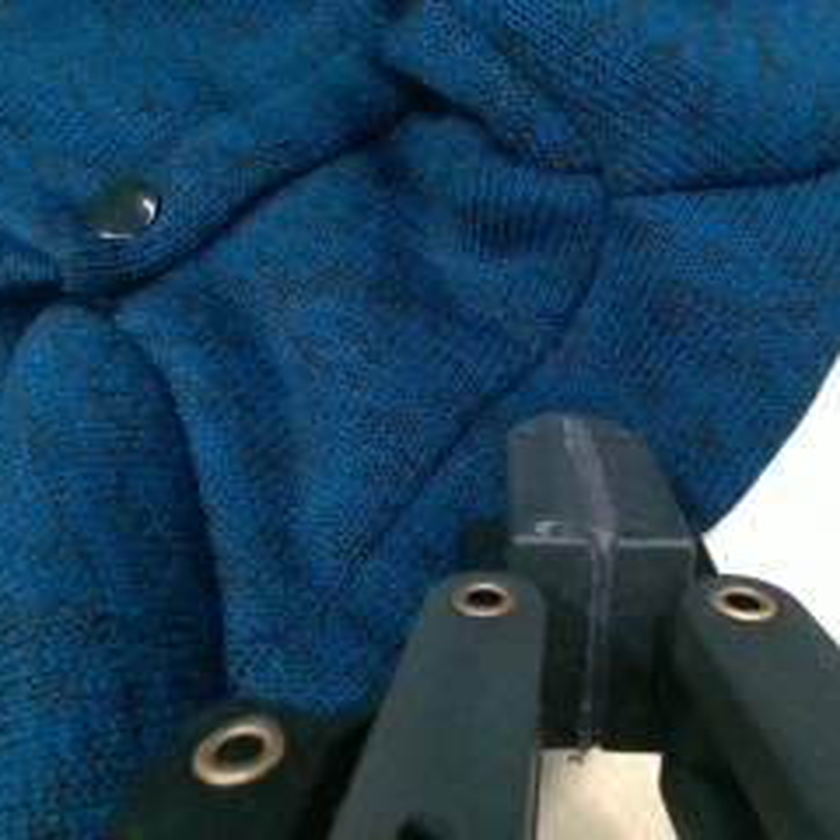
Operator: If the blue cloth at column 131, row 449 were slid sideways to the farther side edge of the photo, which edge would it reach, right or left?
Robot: Right
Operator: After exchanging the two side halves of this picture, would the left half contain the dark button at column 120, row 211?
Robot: No
